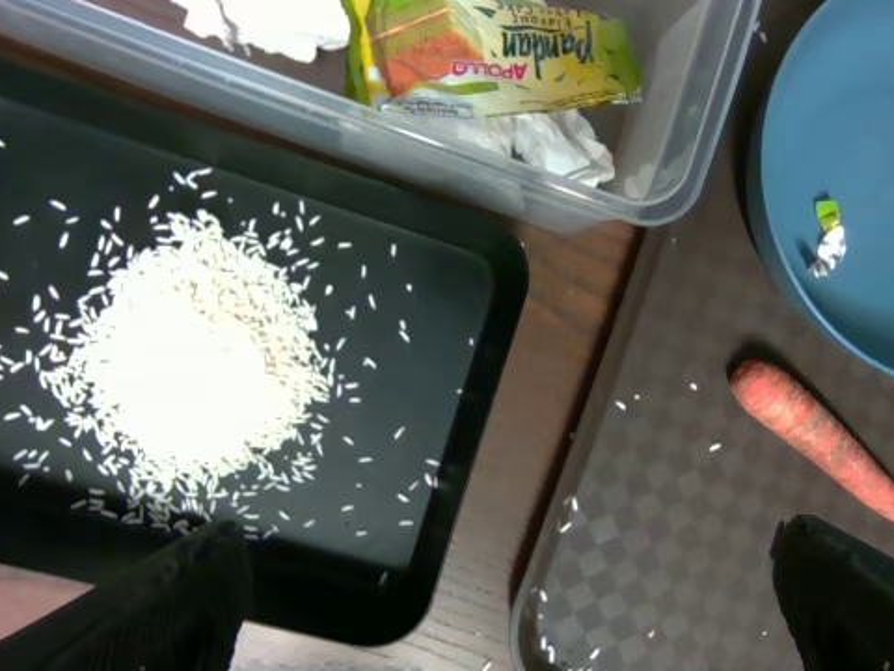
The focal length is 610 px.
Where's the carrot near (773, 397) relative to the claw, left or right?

Right, as far as I can tell.

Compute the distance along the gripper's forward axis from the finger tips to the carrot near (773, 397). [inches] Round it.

7 in more.

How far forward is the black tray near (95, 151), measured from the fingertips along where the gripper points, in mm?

About 207 mm.

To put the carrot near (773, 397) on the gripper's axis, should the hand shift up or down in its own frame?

Go down.

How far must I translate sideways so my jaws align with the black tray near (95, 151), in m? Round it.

Approximately 0.19 m to the left.

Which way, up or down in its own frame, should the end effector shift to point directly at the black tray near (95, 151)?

The gripper should go up.

